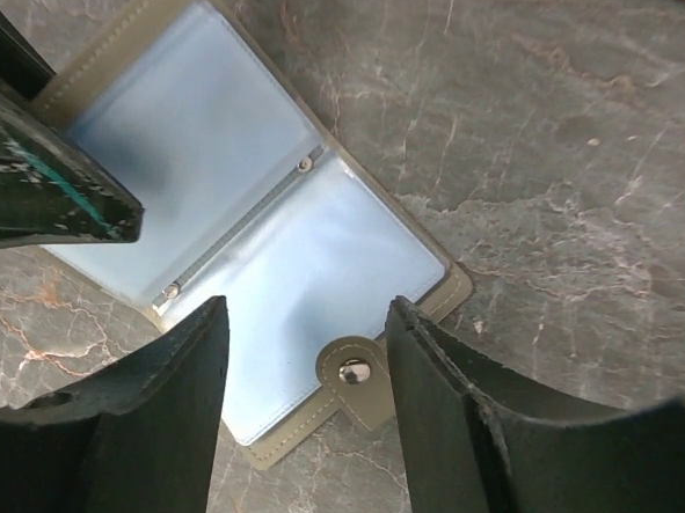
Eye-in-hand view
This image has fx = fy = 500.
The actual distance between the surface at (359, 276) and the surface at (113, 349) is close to 4.3 in.
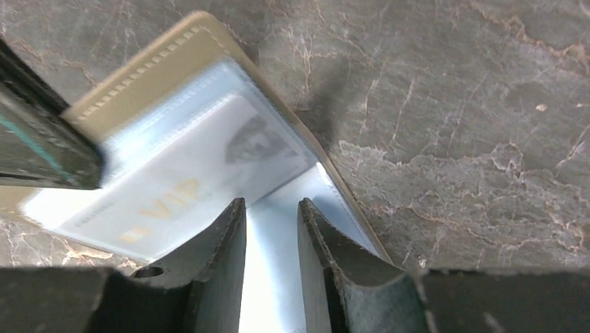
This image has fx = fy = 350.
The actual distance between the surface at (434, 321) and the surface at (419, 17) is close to 5.7 in.
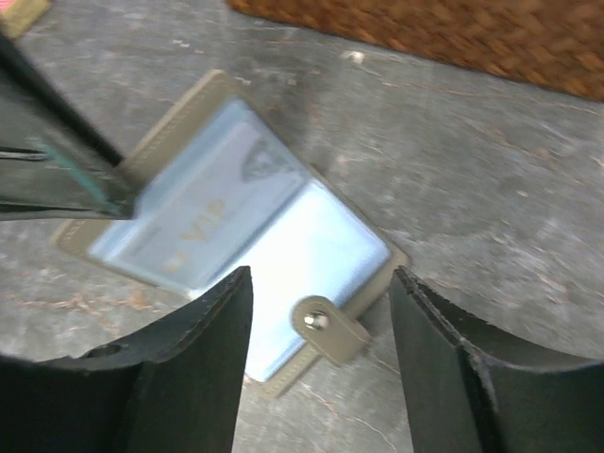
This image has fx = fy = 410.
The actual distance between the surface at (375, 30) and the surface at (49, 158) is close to 6.7 in.
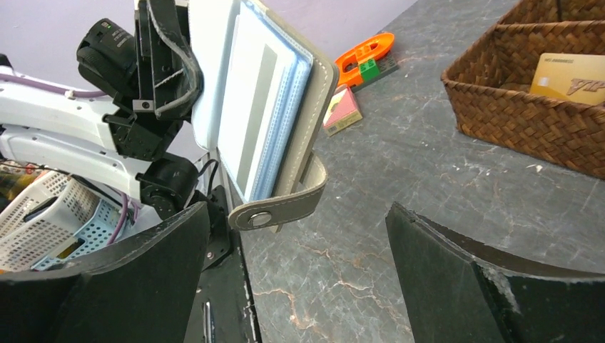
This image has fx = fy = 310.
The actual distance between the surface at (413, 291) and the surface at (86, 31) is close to 29.6 in.
